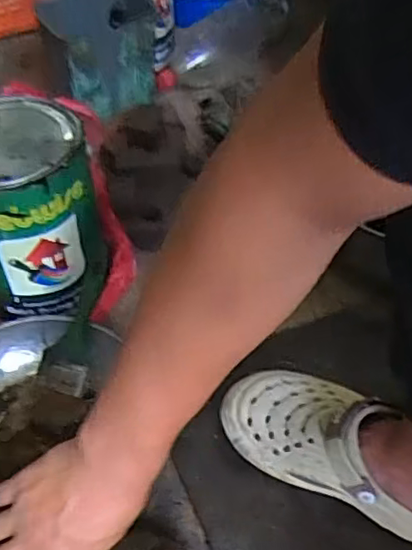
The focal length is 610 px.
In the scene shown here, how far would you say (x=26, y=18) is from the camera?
4.603 ft

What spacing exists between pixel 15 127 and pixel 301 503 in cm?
50.9

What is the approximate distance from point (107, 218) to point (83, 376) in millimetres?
233

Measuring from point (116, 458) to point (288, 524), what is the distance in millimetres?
273

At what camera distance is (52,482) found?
1.274 feet

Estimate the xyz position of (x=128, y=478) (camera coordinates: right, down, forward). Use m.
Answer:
(-0.050, 0.130, 0.370)

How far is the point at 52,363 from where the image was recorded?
2.207ft

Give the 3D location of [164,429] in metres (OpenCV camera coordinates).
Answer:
(-0.025, 0.093, 0.352)

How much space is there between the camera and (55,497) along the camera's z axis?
387mm

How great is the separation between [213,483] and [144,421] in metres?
0.29

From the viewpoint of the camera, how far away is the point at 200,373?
1.112 ft

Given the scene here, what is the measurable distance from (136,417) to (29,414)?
1.122 ft

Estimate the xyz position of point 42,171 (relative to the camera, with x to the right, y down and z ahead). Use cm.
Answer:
(-16.7, -9.8, 64.5)

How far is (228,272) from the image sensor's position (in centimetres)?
30.7

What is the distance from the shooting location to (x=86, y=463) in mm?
370

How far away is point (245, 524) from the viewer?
0.56 metres

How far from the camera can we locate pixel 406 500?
0.52 metres
